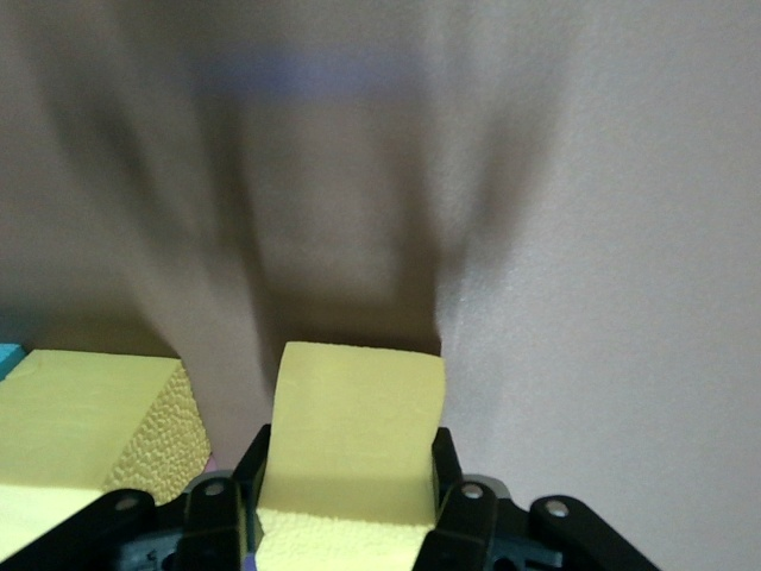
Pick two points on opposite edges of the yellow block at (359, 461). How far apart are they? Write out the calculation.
True size ≈ 4.6 cm
Endpoints: (269, 455), (431, 467)
Size in pixels = √((431 − 269)² + (467 − 455)²) = 162 px
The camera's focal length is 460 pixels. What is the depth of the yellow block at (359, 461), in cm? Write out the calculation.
Distance = focal length × true size ÷ size in pixels = 460 × 4.6 ÷ 162 = 13.1 cm
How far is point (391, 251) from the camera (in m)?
0.150
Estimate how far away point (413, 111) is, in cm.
12.5
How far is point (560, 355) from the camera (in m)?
0.169
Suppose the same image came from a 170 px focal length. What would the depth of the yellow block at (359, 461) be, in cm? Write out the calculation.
Distance = focal length × true size ÷ size in pixels = 170 × 4.6 ÷ 162 = 4.8 cm
